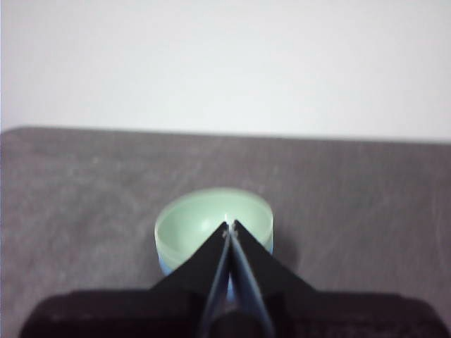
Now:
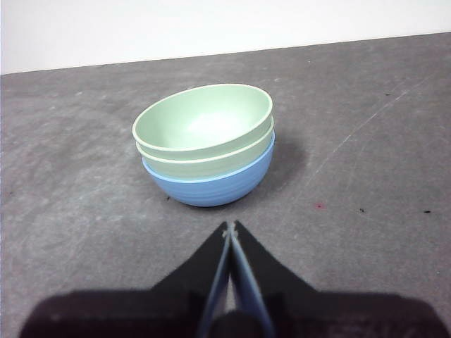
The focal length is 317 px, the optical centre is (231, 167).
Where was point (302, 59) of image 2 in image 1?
[299, 151]
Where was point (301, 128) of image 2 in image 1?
[295, 225]
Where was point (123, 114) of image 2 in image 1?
[136, 189]
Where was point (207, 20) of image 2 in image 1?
[218, 106]
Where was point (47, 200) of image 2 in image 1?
[64, 274]
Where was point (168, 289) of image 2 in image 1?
on the gripper
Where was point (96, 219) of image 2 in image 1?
hidden
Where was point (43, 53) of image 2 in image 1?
[65, 115]
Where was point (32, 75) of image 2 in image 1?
[50, 132]
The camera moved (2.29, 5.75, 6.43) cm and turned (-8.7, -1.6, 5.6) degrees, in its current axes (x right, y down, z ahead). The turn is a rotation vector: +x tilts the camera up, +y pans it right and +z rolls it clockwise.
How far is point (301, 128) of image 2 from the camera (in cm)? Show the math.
Match in image 1: (295, 225)
Lens distortion: small
With the camera's turn undone = (295, 225) rotated by (8.7, 1.6, -5.6) degrees = (306, 170)
Parallax in y = 170 - 128 = 42 px
Pixels from centre = 170 - 167 = 3 px
Depth = (focal length * move down - pixels from centre * move ahead) / parallax = (317 * 5.75 - 3 * 6.43) / 42 = (1822.75 - 19.29) / 42 = 1803.46 / 42 = 42.9 cm
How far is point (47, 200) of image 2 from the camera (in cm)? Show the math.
Match in image 1: (64, 274)
Lens distortion: small
With the camera's turn undone = (64, 274) rotated by (8.7, 1.6, -5.6) degrees = (90, 236)
Parallax in x = 90 - 47 = 43 px
Pixels from centre = 90 - 231 = -141 px
Depth = (focal length * move right - pixels from centre * move ahead) / parallax = (317 * 2.29 - (-141) * 6.43) / 43 = (725.93 - (-906.63)) / 43 = 1632.56 / 43 = 38.0 cm
